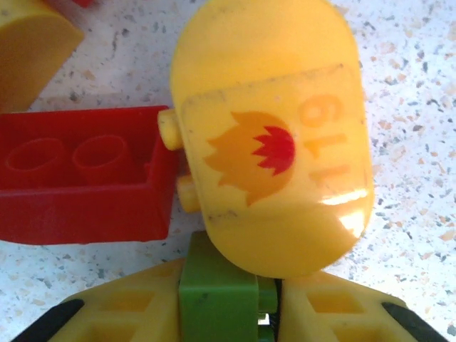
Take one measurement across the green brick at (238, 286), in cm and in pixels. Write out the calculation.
Actual size ≈ 2.4 cm
Edges: (179, 286), (274, 286)
Apparent size = 274 - 179 = 95 px
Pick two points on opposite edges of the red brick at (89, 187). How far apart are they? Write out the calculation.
Actual size ≈ 3.4 cm
Edges: (87, 110), (92, 242)
Apparent size = sqrt((92 - 87)^2 + (242 - 110)^2) = 132 px
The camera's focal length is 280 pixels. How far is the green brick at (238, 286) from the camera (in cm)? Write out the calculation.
Depth = focal length * actual size / apparent size = 280 * 2.4 / 95 = 7.1 cm
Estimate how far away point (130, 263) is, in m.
0.098
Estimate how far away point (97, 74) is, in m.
0.084
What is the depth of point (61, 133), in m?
0.072
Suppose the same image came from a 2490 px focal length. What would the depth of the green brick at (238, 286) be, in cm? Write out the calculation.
Depth = focal length * actual size / apparent size = 2490 * 2.4 / 95 = 62.9 cm
